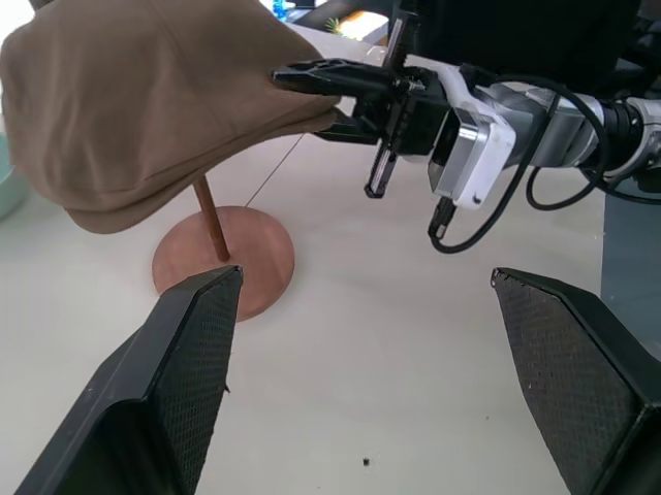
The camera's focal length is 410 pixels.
From this vantage point, how far off is the hat stand located at (212, 221), in mm?
About 355 millimetres.
From this vantage point, how far off is point (119, 381), in mm?
About 60 millimetres.
From this vantage point, how far off is point (11, 188), in mm?
About 422 millimetres.
From this vantage point, how far off is point (71, 51), in mm?
About 206 millimetres.
From this vantage point, how far off is point (562, 307), in mm?
About 73 millimetres.
